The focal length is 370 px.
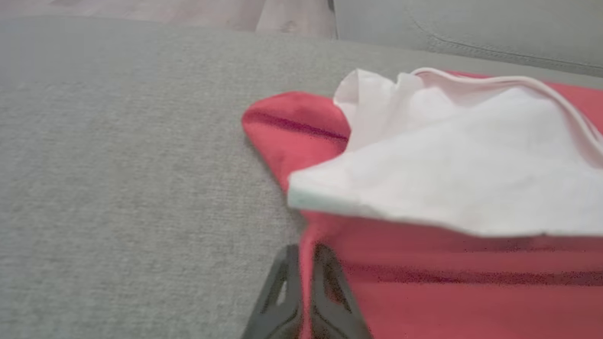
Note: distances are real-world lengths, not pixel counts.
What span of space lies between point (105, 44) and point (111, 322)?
0.718 feet

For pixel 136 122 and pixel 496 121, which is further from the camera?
pixel 136 122

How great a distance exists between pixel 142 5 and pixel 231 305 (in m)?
1.579

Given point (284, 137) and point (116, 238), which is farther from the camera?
point (284, 137)

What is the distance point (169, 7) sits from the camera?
1.465 metres

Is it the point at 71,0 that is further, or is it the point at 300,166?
the point at 71,0

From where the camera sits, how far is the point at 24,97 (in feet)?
0.661

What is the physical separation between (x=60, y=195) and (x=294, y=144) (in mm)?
95

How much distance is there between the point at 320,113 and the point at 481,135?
69mm

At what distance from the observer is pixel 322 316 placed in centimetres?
7.4

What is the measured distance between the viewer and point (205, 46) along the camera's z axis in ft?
0.896

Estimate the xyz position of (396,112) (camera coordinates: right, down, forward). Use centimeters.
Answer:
(4.0, -2.3, 16.3)

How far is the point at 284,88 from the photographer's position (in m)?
0.228

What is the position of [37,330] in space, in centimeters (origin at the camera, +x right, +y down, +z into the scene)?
(-7.7, 4.6, 10.2)

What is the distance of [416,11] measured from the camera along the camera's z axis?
57.8cm

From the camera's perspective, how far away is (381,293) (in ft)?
0.365

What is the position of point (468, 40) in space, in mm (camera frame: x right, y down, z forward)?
(213, -163, 503)

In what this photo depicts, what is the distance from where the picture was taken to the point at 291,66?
0.257 m

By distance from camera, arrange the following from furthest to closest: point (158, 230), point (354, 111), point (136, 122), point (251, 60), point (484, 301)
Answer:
point (251, 60) → point (136, 122) → point (354, 111) → point (158, 230) → point (484, 301)

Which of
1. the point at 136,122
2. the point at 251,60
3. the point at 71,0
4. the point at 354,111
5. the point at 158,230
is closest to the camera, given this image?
the point at 158,230

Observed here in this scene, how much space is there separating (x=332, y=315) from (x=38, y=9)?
160.5cm

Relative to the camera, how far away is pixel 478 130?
4.96 inches

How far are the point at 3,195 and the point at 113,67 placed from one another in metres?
0.116
